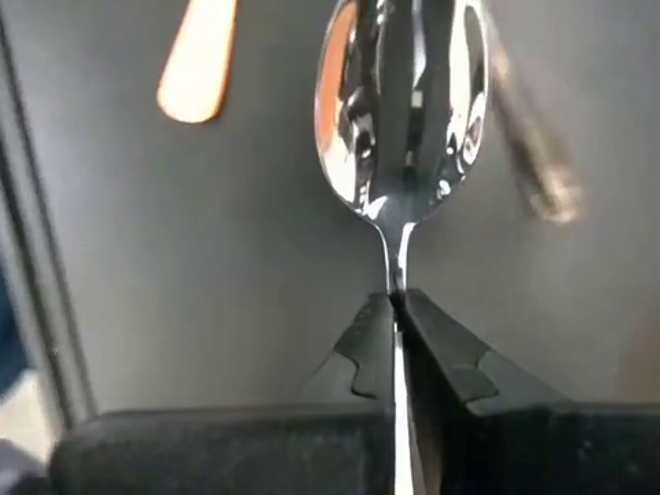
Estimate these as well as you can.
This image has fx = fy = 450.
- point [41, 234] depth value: 171 mm
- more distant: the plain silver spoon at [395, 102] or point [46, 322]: point [46, 322]
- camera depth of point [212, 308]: 176 mm
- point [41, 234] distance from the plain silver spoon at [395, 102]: 145 mm
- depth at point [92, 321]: 182 mm
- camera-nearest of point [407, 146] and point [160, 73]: point [407, 146]
